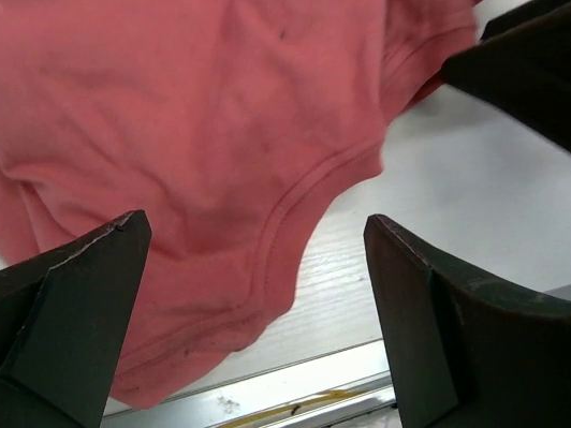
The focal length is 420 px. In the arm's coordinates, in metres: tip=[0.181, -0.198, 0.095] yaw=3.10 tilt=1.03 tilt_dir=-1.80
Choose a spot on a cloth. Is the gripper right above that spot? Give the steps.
Cloth: pixel (207, 71)
Where the gripper would land: (221, 222)
Gap right in the image ~ -0.009 m
Gap up in the image ~ 0.077 m
Image right, in the arm's axes = (cos(yaw), sin(yaw)) = (cos(3.10), sin(3.10)) = (-0.999, 0.042)
Image up, in the arm's axes = (-sin(yaw), cos(yaw)) = (-0.042, -0.999)
Move = gap right * image right + gap up * image up = -0.009 * (-0.999, 0.042) + 0.077 * (-0.042, -0.999) = (0.006, -0.077) m
Target = tip + move = (0.181, -0.198) + (0.006, -0.077) = (0.187, -0.275) m
Distance to move = sqrt(0.006**2 + (-0.077)**2) = 0.077 m
Lined up (within 0.02 m)? 0.077 >= 0.02, so no
